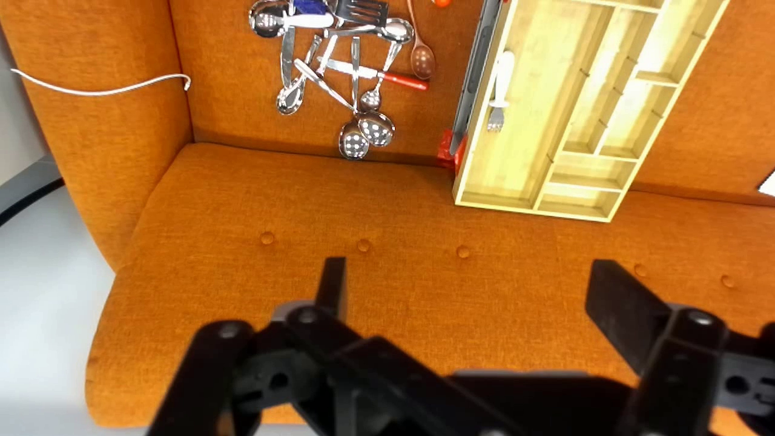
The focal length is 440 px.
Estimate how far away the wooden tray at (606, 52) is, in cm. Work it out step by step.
Real size ≈ 30.3 cm
Edge pixels: (483, 75), (664, 120)
Apparent size = √((664 − 483)² + (120 − 75)²) = 187 px
Depth = focal length × real size ÷ apparent size = 440 × 30.3 ÷ 187 = 71.3 cm
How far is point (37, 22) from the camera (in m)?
0.650
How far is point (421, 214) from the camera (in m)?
0.834
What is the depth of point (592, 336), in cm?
69.0
